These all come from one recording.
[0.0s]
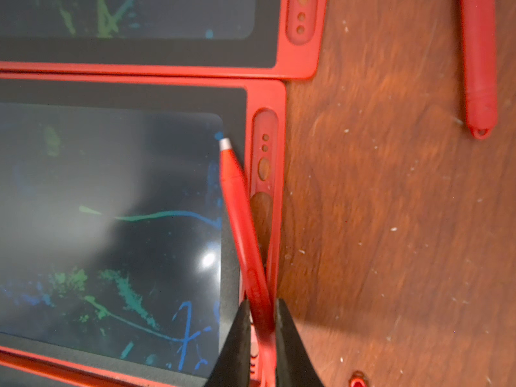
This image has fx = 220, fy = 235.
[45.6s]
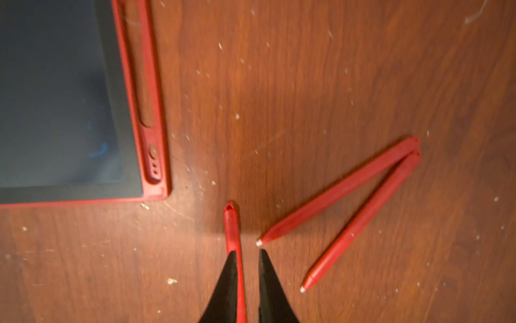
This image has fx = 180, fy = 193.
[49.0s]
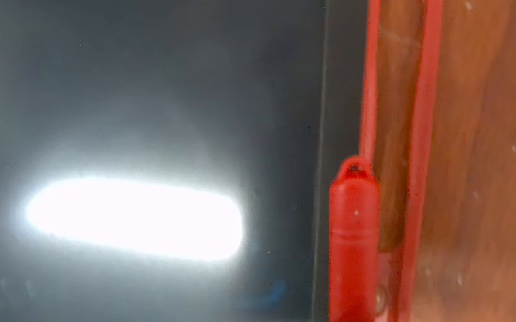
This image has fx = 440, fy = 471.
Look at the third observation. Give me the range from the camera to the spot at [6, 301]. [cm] About 12.9 cm
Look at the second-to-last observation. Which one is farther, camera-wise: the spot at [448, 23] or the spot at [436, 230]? The spot at [436, 230]
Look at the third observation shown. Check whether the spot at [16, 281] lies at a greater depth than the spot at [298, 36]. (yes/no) Yes
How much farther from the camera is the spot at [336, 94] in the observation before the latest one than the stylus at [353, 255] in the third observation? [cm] 2.6 cm
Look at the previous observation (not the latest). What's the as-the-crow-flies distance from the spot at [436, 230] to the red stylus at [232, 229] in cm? About 14.6 cm
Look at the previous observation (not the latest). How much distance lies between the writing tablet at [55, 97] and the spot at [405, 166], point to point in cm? About 20.7 cm
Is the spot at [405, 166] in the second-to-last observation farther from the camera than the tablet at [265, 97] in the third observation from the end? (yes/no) Yes
